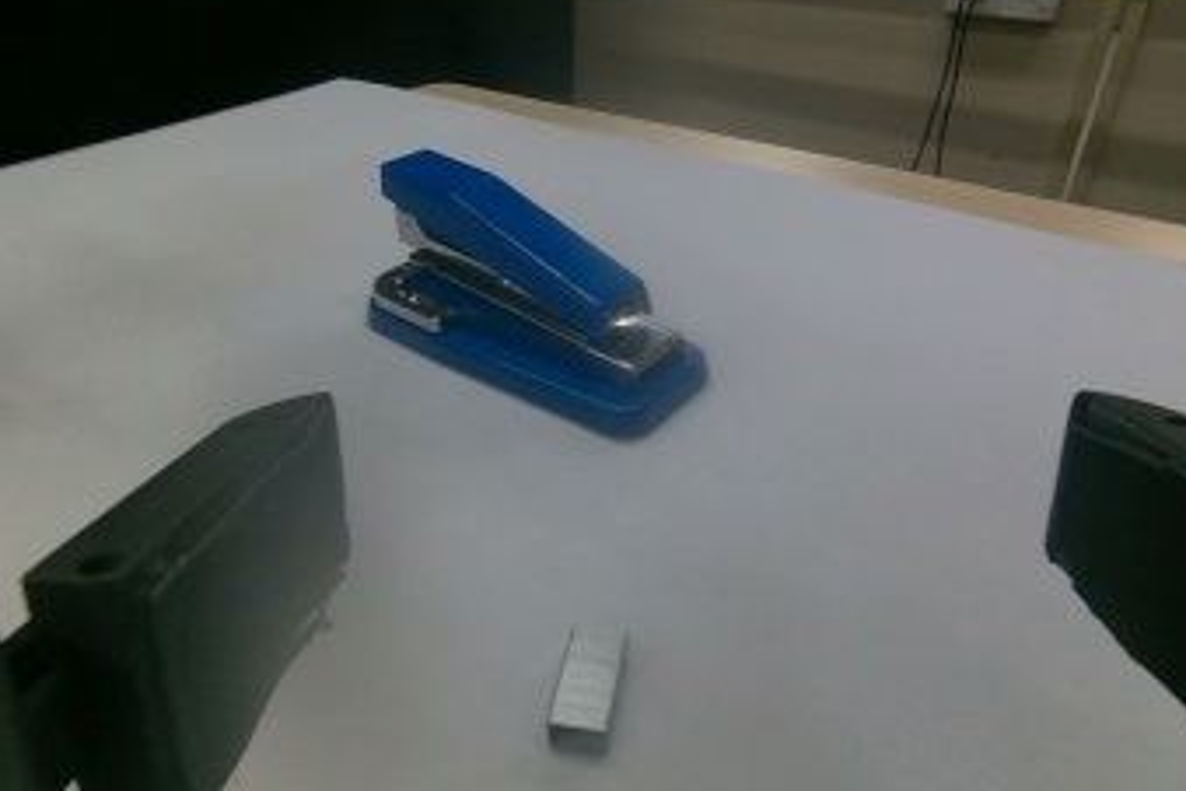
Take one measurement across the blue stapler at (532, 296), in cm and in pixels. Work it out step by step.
Real span ≈ 5.8 cm
Endpoints: (492, 382), (566, 227)
Span in the image = sqrt((566 - 492)^2 + (382 - 227)^2) = 172 px
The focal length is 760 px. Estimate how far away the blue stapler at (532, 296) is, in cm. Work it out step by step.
Distance = focal length * real span / span in the image = 760 * 5.8 / 172 = 25.6 cm
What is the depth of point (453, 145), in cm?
47.7
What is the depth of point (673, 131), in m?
0.565
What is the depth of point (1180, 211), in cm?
126.6
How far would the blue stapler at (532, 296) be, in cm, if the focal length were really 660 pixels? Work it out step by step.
Distance = focal length * real span / span in the image = 660 * 5.8 / 172 = 22.3 cm
